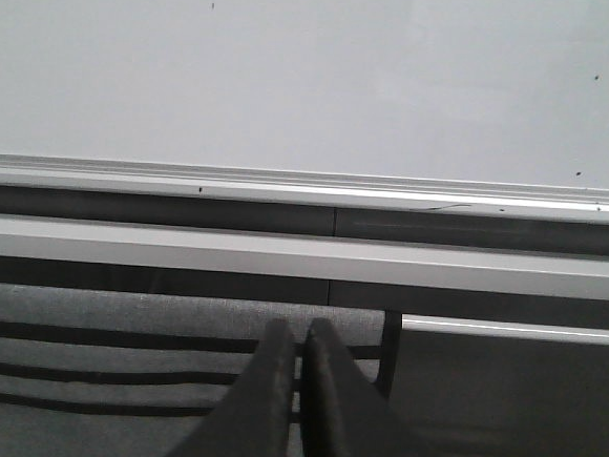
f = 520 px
The nearer to the camera, of the surface at 557,129 and the surface at 196,221, is the surface at 557,129.
The nearer to the camera, of the surface at 26,58 and the surface at 439,239, is the surface at 26,58.
The nearer to the camera, of the surface at 542,302 and the surface at 12,378, is the surface at 542,302.
The distance from the surface at 196,221 to the surface at 26,58 is 12.4 cm.
Measured from the camera, the surface at 51,328 is 36.6 cm away.
